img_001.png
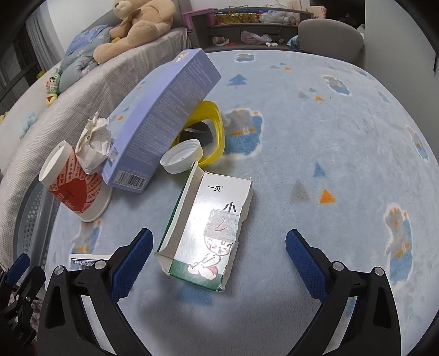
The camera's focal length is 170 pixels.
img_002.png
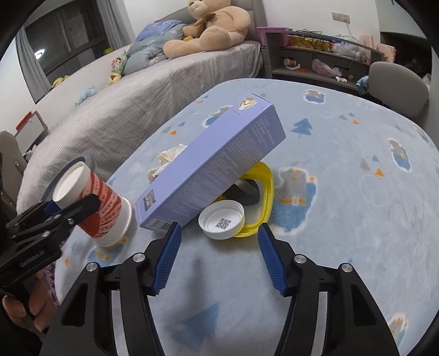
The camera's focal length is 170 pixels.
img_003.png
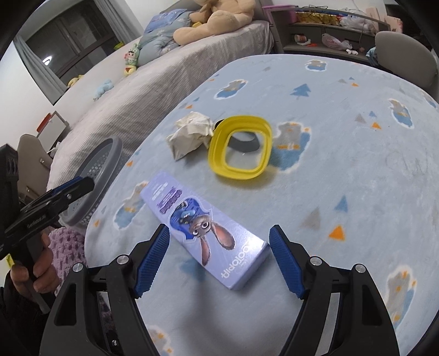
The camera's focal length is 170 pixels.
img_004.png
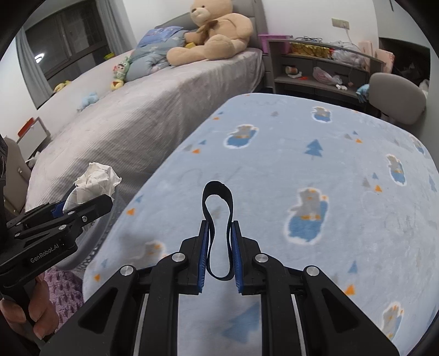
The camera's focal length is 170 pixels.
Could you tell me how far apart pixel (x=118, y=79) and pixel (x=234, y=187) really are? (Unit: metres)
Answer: 1.850m
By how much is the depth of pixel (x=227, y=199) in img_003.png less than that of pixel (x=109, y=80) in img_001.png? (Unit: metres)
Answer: 0.307m
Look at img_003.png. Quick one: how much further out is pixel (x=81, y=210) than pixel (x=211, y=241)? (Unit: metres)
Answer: 0.126m
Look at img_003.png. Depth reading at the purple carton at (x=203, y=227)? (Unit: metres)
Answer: 0.131m
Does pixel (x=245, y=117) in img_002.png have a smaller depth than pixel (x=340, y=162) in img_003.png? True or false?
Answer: true
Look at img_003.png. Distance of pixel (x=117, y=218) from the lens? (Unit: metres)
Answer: 0.227m
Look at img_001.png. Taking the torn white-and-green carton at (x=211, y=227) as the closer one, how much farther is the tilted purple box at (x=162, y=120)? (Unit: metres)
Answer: 0.030m
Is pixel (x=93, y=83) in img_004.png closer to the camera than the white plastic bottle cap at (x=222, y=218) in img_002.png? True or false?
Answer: false
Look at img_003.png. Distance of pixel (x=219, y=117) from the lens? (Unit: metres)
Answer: 0.267m
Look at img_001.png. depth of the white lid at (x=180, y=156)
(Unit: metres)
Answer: 0.144m
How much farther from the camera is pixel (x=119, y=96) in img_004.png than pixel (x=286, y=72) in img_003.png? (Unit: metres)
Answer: 0.450m
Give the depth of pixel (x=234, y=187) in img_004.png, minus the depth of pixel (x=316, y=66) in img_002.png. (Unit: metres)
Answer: -0.539m
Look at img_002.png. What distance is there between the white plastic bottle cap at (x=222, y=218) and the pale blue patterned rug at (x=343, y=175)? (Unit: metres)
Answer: 0.157m
